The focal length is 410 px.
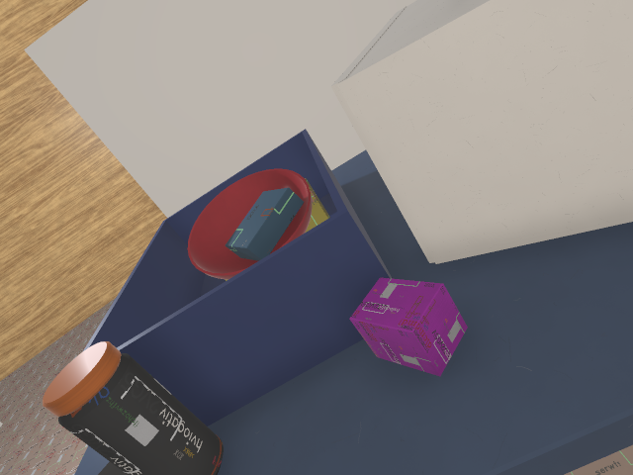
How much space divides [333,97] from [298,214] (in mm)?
518

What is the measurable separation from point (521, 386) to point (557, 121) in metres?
0.19

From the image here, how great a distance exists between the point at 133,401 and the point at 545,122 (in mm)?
367

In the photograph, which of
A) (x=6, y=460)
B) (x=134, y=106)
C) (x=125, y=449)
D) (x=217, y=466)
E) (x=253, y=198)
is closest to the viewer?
(x=125, y=449)

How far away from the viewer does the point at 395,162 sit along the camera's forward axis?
36.3 cm

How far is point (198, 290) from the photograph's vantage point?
69.2cm

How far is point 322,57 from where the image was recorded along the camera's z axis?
35.63 inches

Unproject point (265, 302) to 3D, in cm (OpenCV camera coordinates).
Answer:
(-4.4, 5.7, 36.0)

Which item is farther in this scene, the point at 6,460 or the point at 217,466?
the point at 6,460

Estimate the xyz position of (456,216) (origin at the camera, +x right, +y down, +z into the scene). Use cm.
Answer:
(12.8, -1.9, 37.6)

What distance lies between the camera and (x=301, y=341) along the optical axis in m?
0.38

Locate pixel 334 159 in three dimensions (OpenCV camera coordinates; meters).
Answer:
(0.045, -0.189, 1.004)

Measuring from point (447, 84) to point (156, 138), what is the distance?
0.80 m

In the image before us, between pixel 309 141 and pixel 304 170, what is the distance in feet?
0.37

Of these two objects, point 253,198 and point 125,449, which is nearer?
point 125,449

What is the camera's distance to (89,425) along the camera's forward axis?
29.1 centimetres

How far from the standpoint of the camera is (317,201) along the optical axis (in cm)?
55.4

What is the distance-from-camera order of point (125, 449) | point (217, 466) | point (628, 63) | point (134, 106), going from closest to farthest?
point (628, 63) → point (125, 449) → point (217, 466) → point (134, 106)

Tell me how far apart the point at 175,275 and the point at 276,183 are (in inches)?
9.38

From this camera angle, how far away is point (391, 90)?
0.33 meters

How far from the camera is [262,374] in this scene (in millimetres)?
392

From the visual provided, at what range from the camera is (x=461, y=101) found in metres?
0.31
